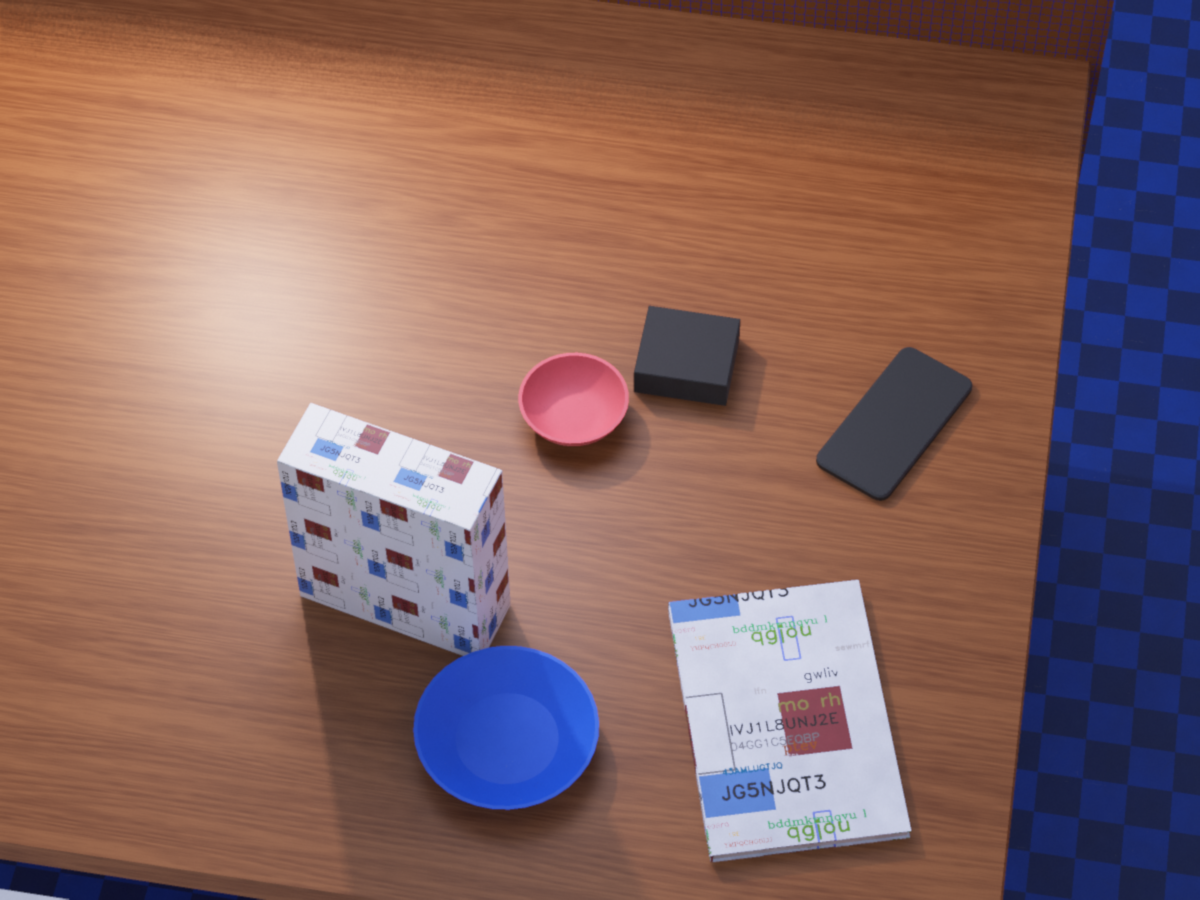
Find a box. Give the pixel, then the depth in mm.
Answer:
(687, 355), 2579 mm

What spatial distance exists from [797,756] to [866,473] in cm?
27.7

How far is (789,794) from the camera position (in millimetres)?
2367

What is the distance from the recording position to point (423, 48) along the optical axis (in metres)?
2.81

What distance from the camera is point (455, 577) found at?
2351 mm

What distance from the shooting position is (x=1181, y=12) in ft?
12.29

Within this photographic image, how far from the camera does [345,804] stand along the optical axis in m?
2.38

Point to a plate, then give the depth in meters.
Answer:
(506, 727), 2.411 meters

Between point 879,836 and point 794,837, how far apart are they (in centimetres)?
6.7

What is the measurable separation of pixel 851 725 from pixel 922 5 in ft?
2.41

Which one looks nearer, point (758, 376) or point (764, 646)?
point (764, 646)

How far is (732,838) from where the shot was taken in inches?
92.37

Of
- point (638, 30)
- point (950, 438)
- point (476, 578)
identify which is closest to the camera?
point (476, 578)

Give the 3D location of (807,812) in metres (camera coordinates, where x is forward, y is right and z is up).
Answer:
(2.358, 0.162, -0.282)

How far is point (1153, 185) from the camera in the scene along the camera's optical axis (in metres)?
3.60

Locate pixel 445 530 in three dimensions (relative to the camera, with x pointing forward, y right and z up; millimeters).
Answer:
(2298, -117, -61)

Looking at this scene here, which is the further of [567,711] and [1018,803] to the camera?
[1018,803]

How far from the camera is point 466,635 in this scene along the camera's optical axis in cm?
242.1

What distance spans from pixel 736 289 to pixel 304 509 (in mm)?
494
